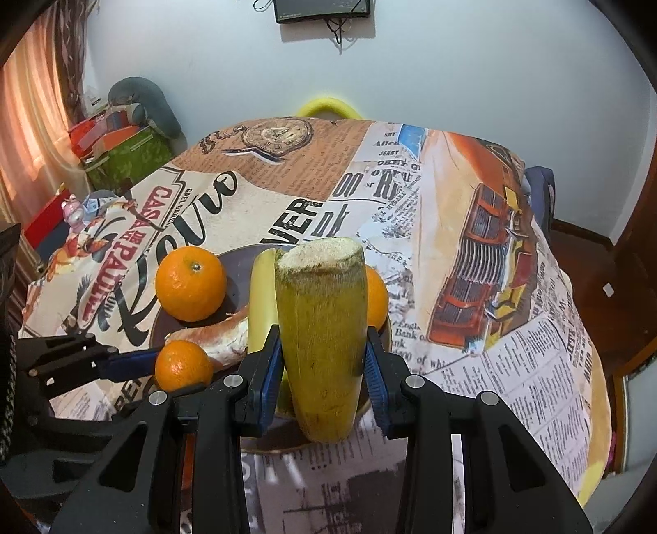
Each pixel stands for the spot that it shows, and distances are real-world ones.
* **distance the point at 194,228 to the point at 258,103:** 109.8 cm
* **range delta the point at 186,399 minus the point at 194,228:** -22.0 cm
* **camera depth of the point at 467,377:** 15.8 cm
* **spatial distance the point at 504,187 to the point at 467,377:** 30.2 cm
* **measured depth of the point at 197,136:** 121.1 cm
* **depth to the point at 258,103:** 103.8 cm
